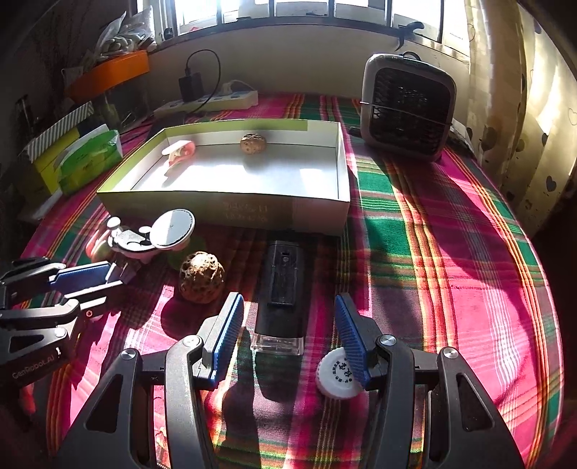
more distant: point <341, 368> or point <278, 279>: Point <278, 279>.
point <312, 118> distance from viewpoint: 0.34 m.
point <268, 279>/point <276, 206> farther from lens: Point <276, 206>.
point <268, 279> / point <276, 206> distance: 0.05 m.
depth of point <247, 308>: 0.13 m.
distance camera to point <185, 328>: 0.12 m.
